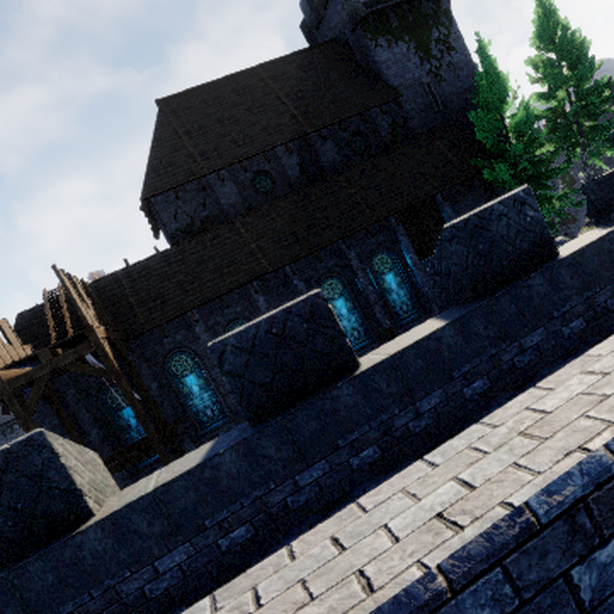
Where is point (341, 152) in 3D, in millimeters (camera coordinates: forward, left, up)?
(31420, -2132, 8660)

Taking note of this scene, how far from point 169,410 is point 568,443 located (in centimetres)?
2496

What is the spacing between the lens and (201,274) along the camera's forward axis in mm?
27009

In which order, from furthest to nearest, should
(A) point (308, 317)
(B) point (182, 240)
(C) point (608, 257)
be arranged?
(B) point (182, 240)
(C) point (608, 257)
(A) point (308, 317)

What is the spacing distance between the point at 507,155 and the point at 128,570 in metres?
24.8

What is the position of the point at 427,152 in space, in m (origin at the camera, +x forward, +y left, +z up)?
(30.10, -6.84, 8.55)

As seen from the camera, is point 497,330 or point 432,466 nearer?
point 432,466

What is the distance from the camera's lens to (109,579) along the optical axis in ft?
17.2

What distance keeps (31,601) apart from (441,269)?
5467mm

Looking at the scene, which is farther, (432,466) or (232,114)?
(232,114)

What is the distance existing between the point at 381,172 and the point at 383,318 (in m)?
8.08

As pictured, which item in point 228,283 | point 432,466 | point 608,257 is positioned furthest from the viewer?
point 228,283

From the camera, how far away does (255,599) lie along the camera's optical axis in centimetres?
218

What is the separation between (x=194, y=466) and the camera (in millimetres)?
5437

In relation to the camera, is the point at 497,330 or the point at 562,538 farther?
the point at 497,330

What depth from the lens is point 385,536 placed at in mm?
2095

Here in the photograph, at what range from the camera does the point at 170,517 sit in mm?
5357

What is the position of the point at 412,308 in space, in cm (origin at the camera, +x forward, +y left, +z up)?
(2838, -570, -11)

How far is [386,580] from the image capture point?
5.88ft

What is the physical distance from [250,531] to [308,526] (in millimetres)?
590

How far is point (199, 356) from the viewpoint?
86.3ft

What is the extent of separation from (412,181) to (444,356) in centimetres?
2458

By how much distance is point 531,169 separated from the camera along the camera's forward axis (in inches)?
1010
